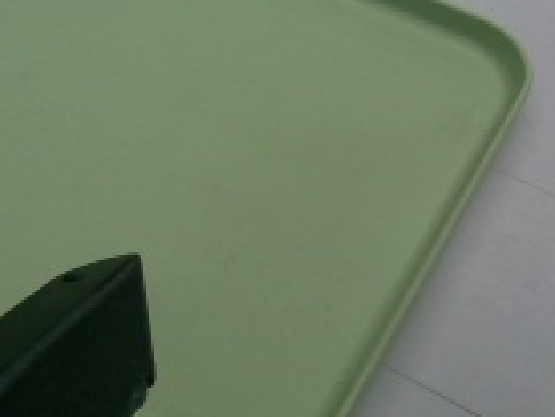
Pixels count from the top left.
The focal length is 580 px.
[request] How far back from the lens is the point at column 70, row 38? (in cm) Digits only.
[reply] 26.2
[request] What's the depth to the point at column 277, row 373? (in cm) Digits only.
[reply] 17.8
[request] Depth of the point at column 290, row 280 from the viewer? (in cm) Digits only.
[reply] 19.4
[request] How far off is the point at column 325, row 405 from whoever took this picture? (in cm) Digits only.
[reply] 17.1
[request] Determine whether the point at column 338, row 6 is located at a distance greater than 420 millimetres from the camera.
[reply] No
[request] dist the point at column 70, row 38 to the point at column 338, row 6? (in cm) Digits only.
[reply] 11.4
